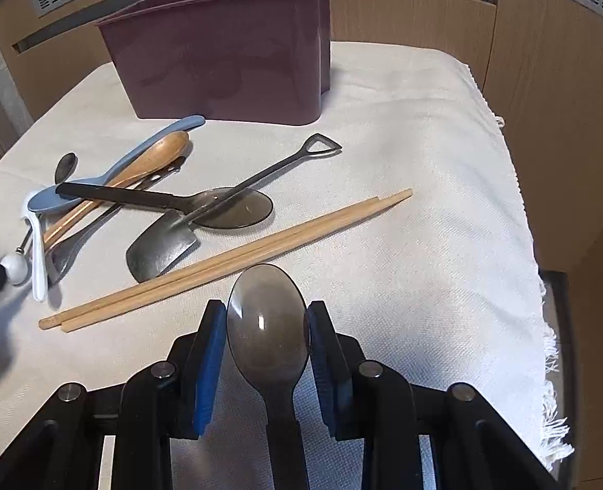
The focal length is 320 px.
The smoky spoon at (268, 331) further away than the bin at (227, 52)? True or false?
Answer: false
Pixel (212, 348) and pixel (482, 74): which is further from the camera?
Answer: pixel (482, 74)
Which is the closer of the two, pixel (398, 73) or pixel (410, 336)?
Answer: pixel (410, 336)
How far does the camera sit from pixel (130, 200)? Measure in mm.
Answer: 175 mm
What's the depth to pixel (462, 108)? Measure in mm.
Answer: 223 mm
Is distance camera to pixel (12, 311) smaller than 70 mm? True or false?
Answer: false
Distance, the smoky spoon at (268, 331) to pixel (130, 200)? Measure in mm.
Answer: 131 mm
